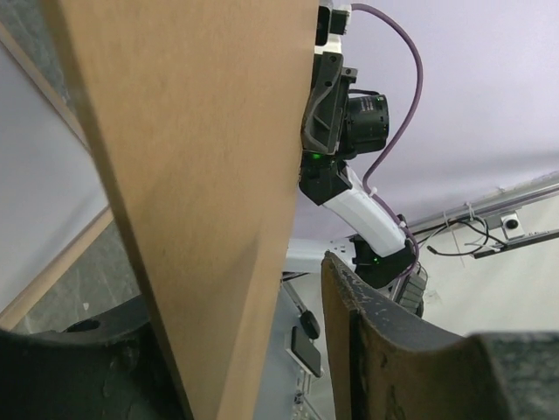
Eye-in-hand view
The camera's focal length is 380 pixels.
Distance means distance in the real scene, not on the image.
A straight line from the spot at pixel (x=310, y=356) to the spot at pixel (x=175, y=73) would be 1088 millimetres long.
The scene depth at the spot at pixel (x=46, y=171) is 545 millimetres.
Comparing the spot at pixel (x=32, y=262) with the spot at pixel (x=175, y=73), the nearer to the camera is the spot at pixel (x=175, y=73).
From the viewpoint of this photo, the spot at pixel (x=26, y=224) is 491 millimetres away.
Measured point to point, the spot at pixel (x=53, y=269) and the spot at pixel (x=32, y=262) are 26 millimetres apart.
